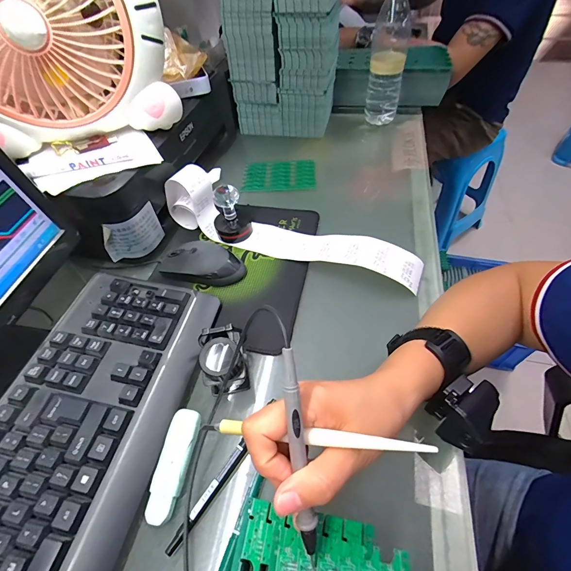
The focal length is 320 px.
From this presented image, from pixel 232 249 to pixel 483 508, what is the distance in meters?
0.487

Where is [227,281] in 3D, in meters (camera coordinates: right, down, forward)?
(-0.075, -0.005, 0.418)

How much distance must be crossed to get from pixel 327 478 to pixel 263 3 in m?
0.647

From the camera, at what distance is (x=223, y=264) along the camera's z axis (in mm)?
417

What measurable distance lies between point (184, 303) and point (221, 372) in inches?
4.56

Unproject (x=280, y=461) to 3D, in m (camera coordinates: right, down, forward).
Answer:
(-0.003, 0.106, 0.195)

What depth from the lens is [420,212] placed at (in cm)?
49.4

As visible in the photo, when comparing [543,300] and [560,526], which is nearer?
[560,526]

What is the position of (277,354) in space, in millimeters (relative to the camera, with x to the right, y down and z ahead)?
(-9, 75, 355)

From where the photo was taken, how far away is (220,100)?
0.602 m

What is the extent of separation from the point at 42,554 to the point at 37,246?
0.284m

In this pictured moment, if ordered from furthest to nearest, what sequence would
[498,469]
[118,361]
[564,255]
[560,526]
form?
[564,255] > [498,469] > [118,361] > [560,526]

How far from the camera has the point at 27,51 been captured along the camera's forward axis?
1.087 ft

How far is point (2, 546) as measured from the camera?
23.6 centimetres

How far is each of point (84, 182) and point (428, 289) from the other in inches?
17.02

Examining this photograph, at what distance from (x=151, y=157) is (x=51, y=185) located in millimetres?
115

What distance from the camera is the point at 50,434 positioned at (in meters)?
0.284

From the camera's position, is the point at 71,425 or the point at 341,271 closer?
the point at 71,425

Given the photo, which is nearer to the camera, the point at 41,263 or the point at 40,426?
the point at 40,426

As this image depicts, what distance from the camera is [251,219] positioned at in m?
0.493

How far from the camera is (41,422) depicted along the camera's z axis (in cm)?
29.0

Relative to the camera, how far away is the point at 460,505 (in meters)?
0.266

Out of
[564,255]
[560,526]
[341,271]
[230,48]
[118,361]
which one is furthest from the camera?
[564,255]
